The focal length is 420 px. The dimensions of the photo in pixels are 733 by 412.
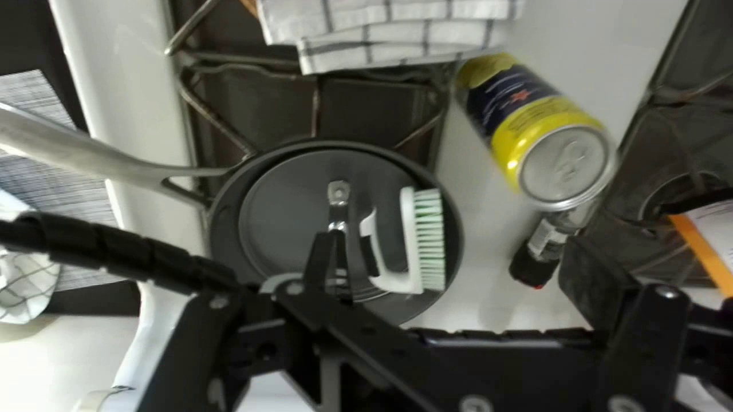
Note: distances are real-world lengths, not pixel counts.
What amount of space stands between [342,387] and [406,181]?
24.1 centimetres

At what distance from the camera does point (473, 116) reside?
0.949 ft

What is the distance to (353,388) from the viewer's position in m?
0.10

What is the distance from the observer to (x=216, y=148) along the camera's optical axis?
364 mm

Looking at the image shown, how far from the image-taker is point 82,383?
0.62m

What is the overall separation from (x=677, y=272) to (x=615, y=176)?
148 millimetres

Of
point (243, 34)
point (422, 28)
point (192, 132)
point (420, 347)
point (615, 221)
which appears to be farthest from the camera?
point (615, 221)

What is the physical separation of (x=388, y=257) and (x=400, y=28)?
0.616ft

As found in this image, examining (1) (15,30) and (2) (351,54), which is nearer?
(2) (351,54)

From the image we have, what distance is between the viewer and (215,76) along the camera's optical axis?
32.7cm

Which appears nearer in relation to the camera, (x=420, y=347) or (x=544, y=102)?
(x=420, y=347)

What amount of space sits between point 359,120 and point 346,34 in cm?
9.8

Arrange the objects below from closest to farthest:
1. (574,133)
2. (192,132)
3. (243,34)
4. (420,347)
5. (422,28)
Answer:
(420,347) < (574,133) < (422,28) < (243,34) < (192,132)

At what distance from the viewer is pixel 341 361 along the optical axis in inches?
3.61

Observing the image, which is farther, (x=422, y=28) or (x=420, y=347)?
(x=422, y=28)

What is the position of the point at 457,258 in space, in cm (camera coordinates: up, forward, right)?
(-4.1, 33.9, 7.1)

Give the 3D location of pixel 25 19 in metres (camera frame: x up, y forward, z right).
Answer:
(0.143, 0.319, -0.260)

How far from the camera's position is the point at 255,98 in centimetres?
33.7

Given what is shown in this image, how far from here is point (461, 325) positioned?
50.9 centimetres

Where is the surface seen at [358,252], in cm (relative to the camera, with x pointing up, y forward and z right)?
(-3.8, 36.0, -0.9)

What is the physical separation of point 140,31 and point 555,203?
306 millimetres

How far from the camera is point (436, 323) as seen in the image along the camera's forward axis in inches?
19.87

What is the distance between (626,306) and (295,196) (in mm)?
262
